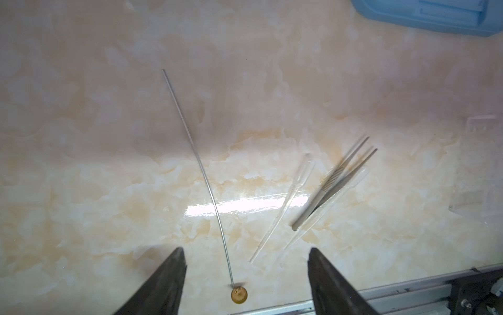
### The long thin rod located at <201, 168>, left or right of the fingertips, and how much (millimetres)? A rough figure will do. Answer in a sentence.
For the fingers to line up with the long thin rod located at <201, 168>, the hand should shift 44 mm left.

### How far away along the pointing direction is the long thin rod located at <201, 168> from the gripper fingertips (millimetres)? A rough figure will do. Answer in a sentence.
Along where the gripper points, the separation between its tips and the long thin rod located at <201, 168> is 102 mm.

